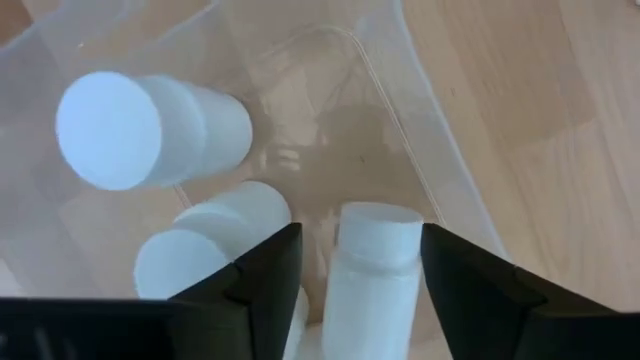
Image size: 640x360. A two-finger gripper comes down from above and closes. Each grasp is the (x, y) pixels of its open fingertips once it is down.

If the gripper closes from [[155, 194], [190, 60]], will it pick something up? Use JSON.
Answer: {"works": true}

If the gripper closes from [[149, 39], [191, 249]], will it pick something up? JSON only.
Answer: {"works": false, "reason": "blocked"}

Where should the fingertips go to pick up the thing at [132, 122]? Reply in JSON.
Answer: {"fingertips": [[97, 193], [253, 60]]}

